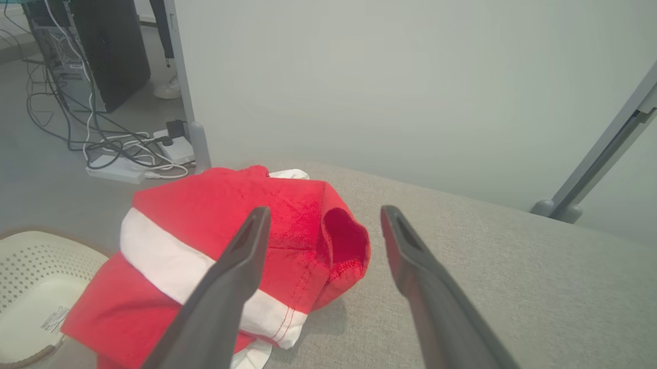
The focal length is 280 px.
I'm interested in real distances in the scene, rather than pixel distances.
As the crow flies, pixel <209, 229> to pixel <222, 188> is 47 millimeters.
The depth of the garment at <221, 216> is 210 millimeters.
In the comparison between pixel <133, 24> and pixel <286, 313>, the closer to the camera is pixel <286, 313>.
